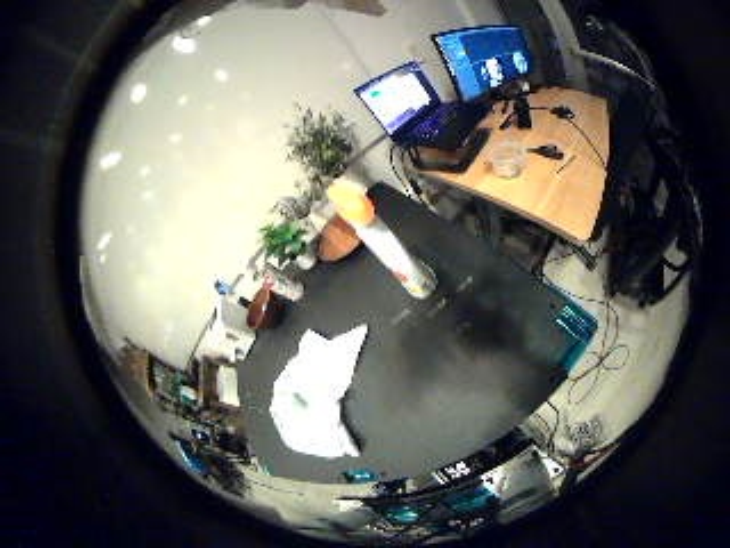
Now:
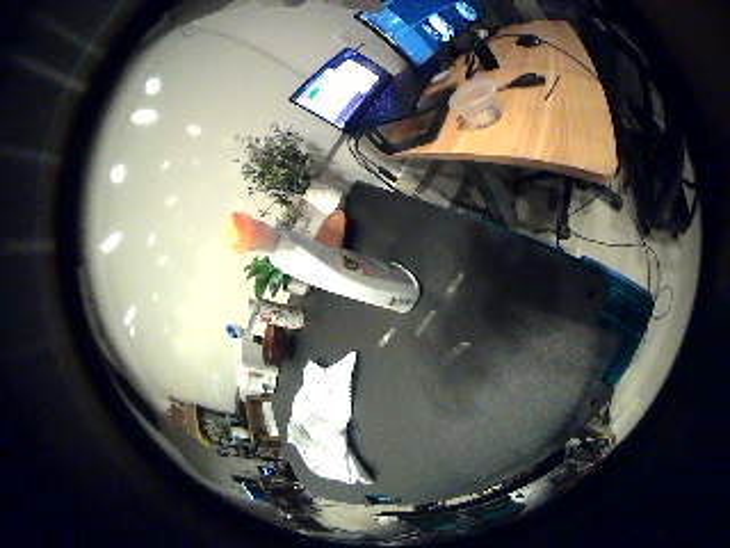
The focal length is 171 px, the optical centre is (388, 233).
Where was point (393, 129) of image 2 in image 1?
[426, 147]
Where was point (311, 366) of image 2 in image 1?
[310, 335]
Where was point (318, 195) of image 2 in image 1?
[347, 182]
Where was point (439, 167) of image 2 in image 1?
[447, 190]
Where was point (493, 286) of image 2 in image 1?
[491, 289]
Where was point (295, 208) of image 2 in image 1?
[322, 189]
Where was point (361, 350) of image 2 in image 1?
[371, 325]
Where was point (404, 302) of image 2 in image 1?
[423, 289]
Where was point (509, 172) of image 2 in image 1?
[507, 213]
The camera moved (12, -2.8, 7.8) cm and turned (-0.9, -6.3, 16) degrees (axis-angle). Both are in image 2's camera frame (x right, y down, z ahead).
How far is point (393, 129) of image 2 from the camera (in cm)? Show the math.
Same point in image 1: (426, 147)
Lens distortion: too large to triangulate
Depth by eye ≈ 66.8 cm
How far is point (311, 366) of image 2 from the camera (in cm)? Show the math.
Same point in image 1: (310, 335)
Lens distortion: too large to triangulate
Depth by eye ≈ 35.7 cm
